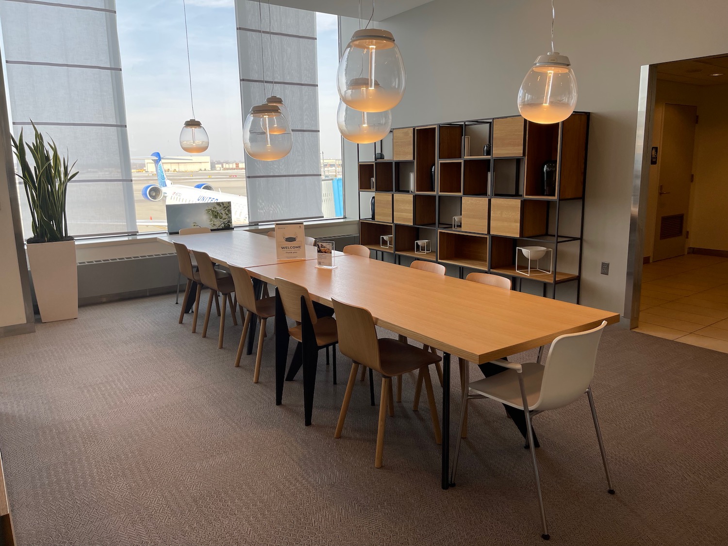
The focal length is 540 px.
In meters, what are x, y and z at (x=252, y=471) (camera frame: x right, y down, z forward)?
(-0.54, 0.96, 2.60)

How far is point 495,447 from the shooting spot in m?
2.78

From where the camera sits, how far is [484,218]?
5.41m

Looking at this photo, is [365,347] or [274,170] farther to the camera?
[274,170]

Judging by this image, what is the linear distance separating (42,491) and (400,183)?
533cm

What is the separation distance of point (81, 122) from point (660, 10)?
571 cm

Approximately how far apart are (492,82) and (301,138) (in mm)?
2862

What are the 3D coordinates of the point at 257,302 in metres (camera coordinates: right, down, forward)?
(-0.76, 0.21, 3.84)

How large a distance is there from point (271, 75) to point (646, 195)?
4794 millimetres

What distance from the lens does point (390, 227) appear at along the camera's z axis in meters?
7.29

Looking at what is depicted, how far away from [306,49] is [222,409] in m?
5.53

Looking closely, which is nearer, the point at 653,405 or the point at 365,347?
the point at 365,347

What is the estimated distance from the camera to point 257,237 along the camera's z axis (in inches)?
221

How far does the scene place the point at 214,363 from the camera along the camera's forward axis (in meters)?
4.07

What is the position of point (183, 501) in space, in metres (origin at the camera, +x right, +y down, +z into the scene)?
(-0.80, 1.01, 2.38)

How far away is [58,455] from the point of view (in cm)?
279

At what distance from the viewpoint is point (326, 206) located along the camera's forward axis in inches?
312

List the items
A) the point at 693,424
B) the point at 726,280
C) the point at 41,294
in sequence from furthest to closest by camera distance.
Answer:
the point at 726,280 → the point at 41,294 → the point at 693,424

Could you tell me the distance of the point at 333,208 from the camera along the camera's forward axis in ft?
26.4

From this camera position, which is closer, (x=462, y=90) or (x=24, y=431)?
(x=24, y=431)

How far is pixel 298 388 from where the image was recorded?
358 centimetres

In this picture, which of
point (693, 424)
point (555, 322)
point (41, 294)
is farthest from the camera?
point (41, 294)

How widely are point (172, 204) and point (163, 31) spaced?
6.67 feet
